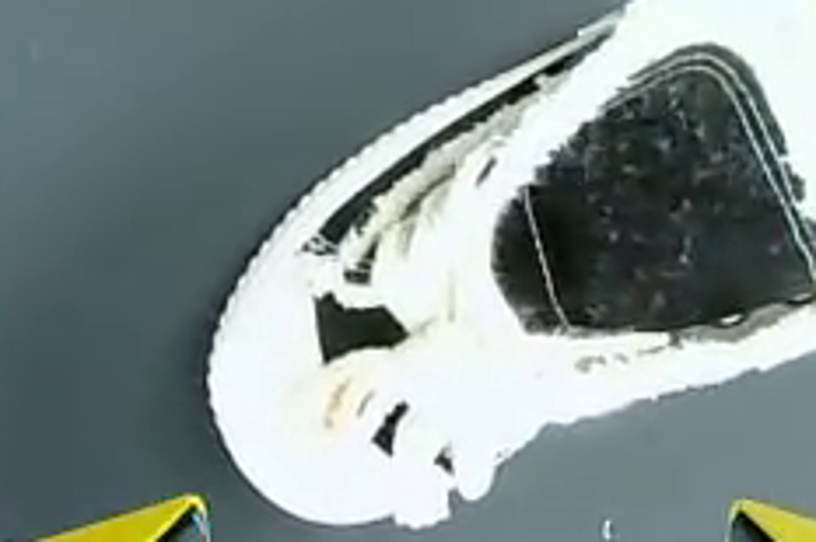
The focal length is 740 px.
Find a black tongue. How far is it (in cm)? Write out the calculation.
Position in the image: (663, 225)
Edges: (604, 113), (684, 325)
Size in the image = √((684 - 604)² + (325 - 113)²) = 227 px
Real size ≈ 5.0 cm
Distance = focal length × real size / size in the image = 740 × 5.0 / 227 = 16.3 cm
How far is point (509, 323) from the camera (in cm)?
15.9
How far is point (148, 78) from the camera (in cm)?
23.0
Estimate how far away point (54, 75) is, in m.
0.226
